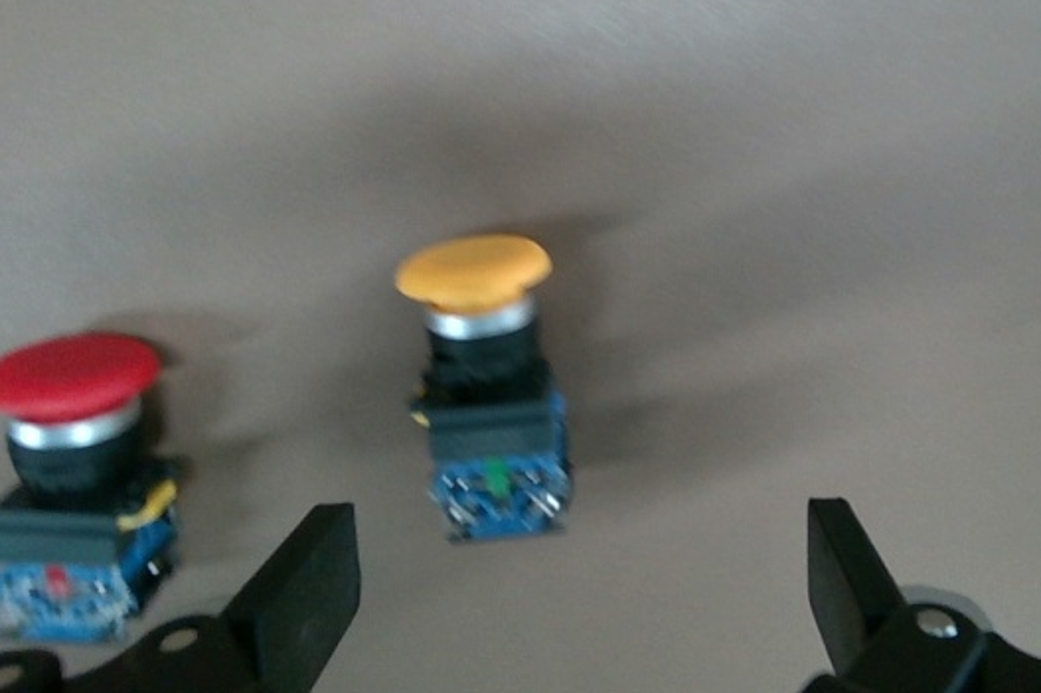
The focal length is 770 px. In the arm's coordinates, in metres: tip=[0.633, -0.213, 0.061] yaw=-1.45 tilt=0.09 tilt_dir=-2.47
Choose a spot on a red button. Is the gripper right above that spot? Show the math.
Red button: pixel (72, 451)
Spot straight below the gripper: (583, 391)
Error right in the image ≈ -0.132 m
Error up in the image ≈ -0.001 m
Image right, in the arm's axes = (cos(yaw), sin(yaw)) = (cos(-1.45), sin(-1.45)) = (0.121, -0.993)
Image up, in the arm's axes = (-sin(yaw), cos(yaw)) = (0.993, 0.121)
Move = error right × image right + error up × image up = -0.132 × (0.121, -0.993) + (-0.001) × (0.993, 0.121) = (-0.017, 0.131) m
New position = tip + move = (0.633, -0.213) + (-0.017, 0.131) = (0.616, -0.082) m
Distance to move = √((-0.017)² + 0.131²) = 0.132 m
Lined up (within 0.02 m)? 0.132 ≥ 0.02, so no
